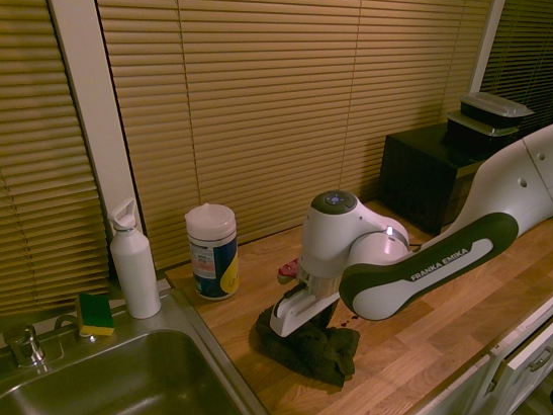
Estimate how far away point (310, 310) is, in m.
0.73
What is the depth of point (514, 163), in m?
0.51
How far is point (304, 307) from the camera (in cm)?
71.6
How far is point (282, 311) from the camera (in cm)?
68.5
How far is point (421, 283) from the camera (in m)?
0.55
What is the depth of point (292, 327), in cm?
71.8
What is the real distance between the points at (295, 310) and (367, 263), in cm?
17.9
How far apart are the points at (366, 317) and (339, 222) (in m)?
0.15
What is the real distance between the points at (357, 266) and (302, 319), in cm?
20.2
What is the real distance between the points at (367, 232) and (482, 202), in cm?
18.2
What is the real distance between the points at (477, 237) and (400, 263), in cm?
10.4
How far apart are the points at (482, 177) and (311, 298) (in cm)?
34.4
